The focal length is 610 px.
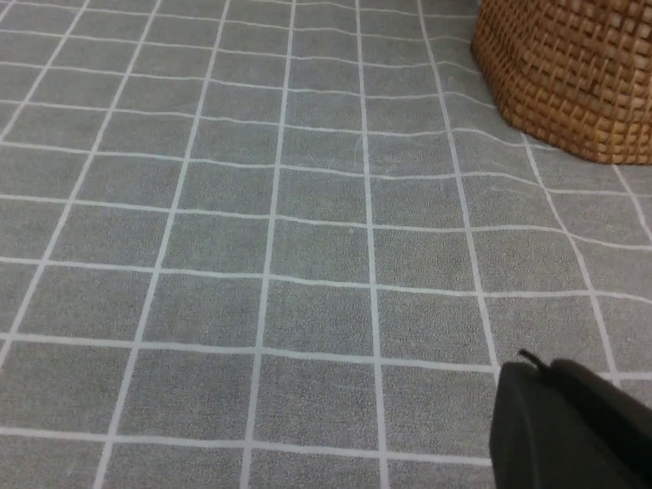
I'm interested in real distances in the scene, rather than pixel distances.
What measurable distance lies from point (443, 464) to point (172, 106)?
23.5 centimetres

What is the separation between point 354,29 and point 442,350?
271 millimetres

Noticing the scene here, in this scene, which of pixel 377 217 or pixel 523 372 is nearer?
pixel 523 372

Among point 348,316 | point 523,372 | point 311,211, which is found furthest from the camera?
point 311,211

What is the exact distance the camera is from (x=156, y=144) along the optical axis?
31.2 centimetres

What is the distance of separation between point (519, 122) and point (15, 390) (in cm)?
28.8

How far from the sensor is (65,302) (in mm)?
233

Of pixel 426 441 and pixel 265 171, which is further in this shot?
pixel 265 171

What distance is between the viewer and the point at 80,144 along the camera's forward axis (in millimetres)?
304

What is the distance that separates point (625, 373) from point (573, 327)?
0.083 ft

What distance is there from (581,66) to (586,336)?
139 mm

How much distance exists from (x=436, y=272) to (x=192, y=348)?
112 mm

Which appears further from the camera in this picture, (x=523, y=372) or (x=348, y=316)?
(x=348, y=316)

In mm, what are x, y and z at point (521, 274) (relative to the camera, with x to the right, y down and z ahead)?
(87, 13, 278)

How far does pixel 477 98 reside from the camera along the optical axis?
382 mm

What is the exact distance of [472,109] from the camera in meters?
0.373

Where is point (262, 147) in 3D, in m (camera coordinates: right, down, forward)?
(-0.033, -0.051, 0.322)

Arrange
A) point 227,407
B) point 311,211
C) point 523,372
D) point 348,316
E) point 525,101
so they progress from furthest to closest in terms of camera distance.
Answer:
point 525,101, point 311,211, point 348,316, point 227,407, point 523,372

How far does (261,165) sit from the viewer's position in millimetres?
311

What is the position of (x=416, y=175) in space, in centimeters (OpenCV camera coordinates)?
(4.7, -3.6, 32.2)

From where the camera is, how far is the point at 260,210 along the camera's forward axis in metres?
0.286

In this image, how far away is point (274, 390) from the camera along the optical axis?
0.218m

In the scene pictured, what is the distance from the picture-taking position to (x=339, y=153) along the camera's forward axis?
327mm
